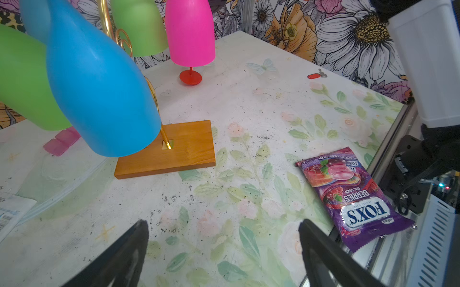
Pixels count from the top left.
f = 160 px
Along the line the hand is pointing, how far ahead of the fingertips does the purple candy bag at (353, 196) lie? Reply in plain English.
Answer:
In the gripper's forward direction, the gap from the tips to the purple candy bag at (353, 196) measures 0.16 metres.
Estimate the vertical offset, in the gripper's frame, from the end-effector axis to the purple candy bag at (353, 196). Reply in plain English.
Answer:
For the arm to point straight at the purple candy bag at (353, 196), its up/down shift in the end effector's frame is 0.14 metres down.
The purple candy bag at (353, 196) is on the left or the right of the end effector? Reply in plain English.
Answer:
The side of the gripper that the purple candy bag at (353, 196) is on is the right.
